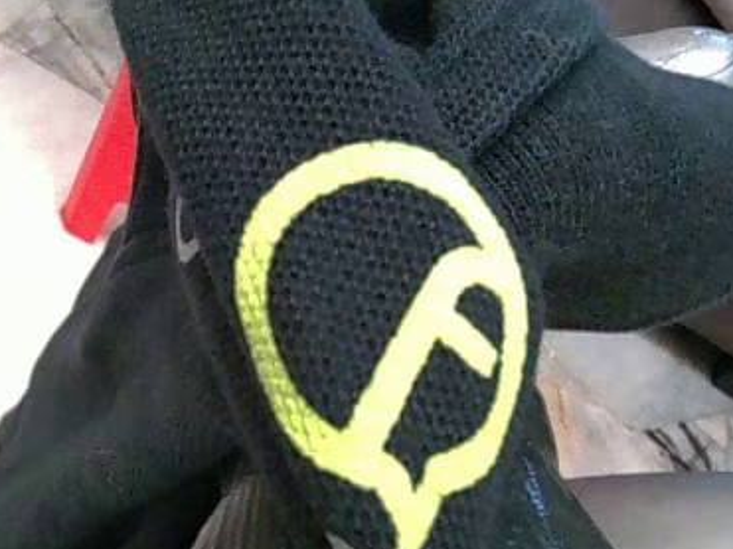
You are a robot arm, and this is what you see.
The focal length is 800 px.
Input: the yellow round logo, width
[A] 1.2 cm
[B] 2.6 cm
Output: B
